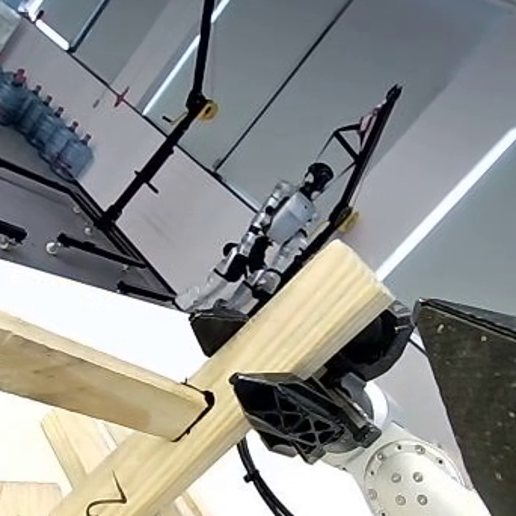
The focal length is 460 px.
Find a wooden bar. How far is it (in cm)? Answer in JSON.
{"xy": [6, 353], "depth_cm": 16.3}
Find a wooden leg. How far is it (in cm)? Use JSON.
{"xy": [334, 297], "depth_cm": 19.9}
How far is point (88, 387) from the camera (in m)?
0.188
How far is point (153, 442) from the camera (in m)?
0.227
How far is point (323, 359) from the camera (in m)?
0.202
